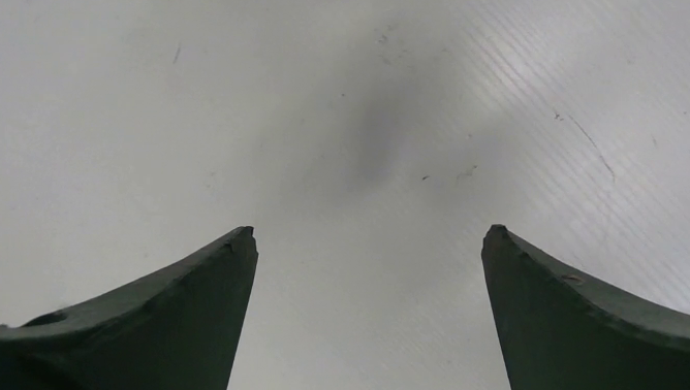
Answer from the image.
**How much distance separates the camera from the spot at (514,264)? Roughly is fine.**
11 cm

**Depth of the spot at (478,111) from the viewer? Roughly is fine.**
25 cm

**Has the spot at (194,352) got more than 20 cm of space between it and the camera?**
no

**what is distance of the spot at (400,369) to the camera
Roughly is fine.**
31 cm

